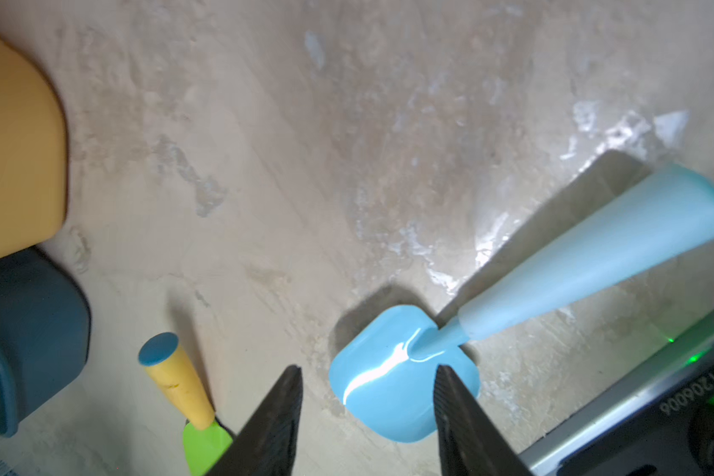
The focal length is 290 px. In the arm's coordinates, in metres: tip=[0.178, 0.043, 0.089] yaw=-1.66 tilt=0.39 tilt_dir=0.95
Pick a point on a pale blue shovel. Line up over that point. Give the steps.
Pale blue shovel: pixel (674, 211)
Where the gripper would land: (413, 283)
Error right in the image ≈ 0.088 m
Error up in the image ≈ 0.054 m
Image right, in the arm's axes = (cos(yaw), sin(yaw)) = (cos(-1.66), sin(-1.66)) = (-0.089, -0.996)
Image up, in the arm's axes = (-sin(yaw), cos(yaw)) = (0.996, -0.089)
Move = error right * image right + error up * image up = 0.088 * (-0.089, -0.996) + 0.054 * (0.996, -0.089) = (0.046, -0.092) m
Target = tip + move = (0.178, 0.043) + (0.046, -0.092) = (0.224, -0.049) m
Length of the move = sqrt(0.046^2 + (-0.092)^2) = 0.103 m
Lined up before moving (within 0.02 m)? 0.103 >= 0.02, so no
